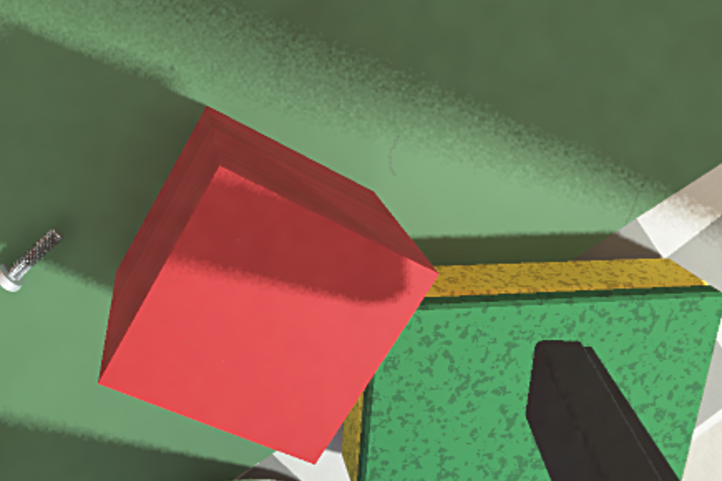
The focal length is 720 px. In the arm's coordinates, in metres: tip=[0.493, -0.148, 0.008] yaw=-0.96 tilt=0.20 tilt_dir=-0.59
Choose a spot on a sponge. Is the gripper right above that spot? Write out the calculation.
Sponge: pixel (480, 364)
Going straight down, the gripper lands at: (228, 327)
Offset right in the picture ≈ 0.067 m
Offset up in the picture ≈ -0.033 m
Picture right, in the arm's axes = (cos(yaw), sin(yaw)) = (cos(-0.96), sin(-0.96)) = (0.574, -0.819)
Picture up, in the arm's axes = (-sin(yaw), cos(yaw)) = (0.819, 0.574)
Move = offset right × picture right + offset up × picture up = 0.067 × (0.574, -0.819) + (-0.033) × (0.819, 0.574) = (0.011, -0.074) m
Target = tip + move = (0.493, -0.148) + (0.011, -0.074) = (0.504, -0.222) m
Distance to move = √(0.011² + (-0.074)²) = 0.075 m
Lined up (within 0.02 m)? 0.075 ≥ 0.02, so no
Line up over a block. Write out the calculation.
Block: pixel (259, 292)
Going straight down, the gripper lands at: (228, 327)
Offset right in the picture ≈ 0.006 m
Offset up in the picture ≈ 0.007 m
Picture right, in the arm's axes = (cos(yaw), sin(yaw)) = (cos(-0.96), sin(-0.96)) = (0.574, -0.819)
Picture up, in the arm's axes = (-sin(yaw), cos(yaw)) = (0.819, 0.574)
Move = offset right × picture right + offset up × picture up = 0.006 × (0.574, -0.819) + 0.007 × (0.819, 0.574) = (0.009, -0.001) m
Target = tip + move = (0.493, -0.148) + (0.009, -0.001) = (0.502, -0.149) m
Distance to move = √(0.009² + (-0.001)²) = 0.009 m
Already lined up (within 0.02 m)? 0.009 < 0.02, so yes
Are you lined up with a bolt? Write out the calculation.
Bolt: pixel (27, 261)
Going straight down, the gripper lands at: (228, 327)
Offset right in the picture ≈ -0.048 m
Offset up in the picture ≈ -0.003 m
Picture right, in the arm's axes = (cos(yaw), sin(yaw)) = (cos(-0.96), sin(-0.96)) = (0.574, -0.819)
Picture up, in the arm's axes = (-sin(yaw), cos(yaw)) = (0.819, 0.574)
Move = offset right × picture right + offset up × picture up = -0.048 × (0.574, -0.819) + (-0.003) × (0.819, 0.574) = (-0.030, 0.038) m
Target = tip + move = (0.493, -0.148) + (-0.030, 0.038) = (0.463, -0.110) m
Distance to move = √((-0.030)² + 0.038²) = 0.048 m
Lined up (within 0.02 m)? 0.048 ≥ 0.02, so no
